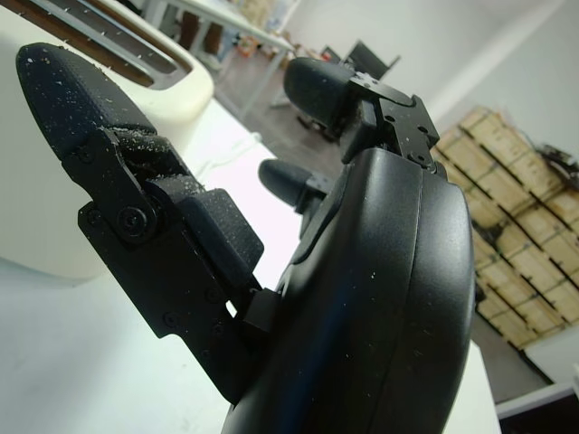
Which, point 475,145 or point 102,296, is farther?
point 475,145

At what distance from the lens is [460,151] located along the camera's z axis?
2.72 m

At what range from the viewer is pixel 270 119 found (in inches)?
109.07

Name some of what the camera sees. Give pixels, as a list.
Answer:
- toaster [109, 55]

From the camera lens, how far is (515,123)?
8.691ft

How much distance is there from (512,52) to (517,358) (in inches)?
117.99

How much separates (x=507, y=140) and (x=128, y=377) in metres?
3.38

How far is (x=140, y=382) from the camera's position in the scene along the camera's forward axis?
8.17 inches

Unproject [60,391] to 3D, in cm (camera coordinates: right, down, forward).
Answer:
(-14.9, 12.2, 17.9)

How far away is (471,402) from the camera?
425 mm

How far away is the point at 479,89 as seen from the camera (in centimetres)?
267.9

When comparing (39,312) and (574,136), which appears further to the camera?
(574,136)

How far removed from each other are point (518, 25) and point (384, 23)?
1.27 meters

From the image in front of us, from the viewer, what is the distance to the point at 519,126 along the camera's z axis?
8.657 ft

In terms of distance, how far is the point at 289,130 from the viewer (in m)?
2.84

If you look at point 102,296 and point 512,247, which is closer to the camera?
point 102,296

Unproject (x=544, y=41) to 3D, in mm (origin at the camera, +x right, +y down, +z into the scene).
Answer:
(2445, -1587, 2402)

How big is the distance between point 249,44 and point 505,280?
12.794 feet
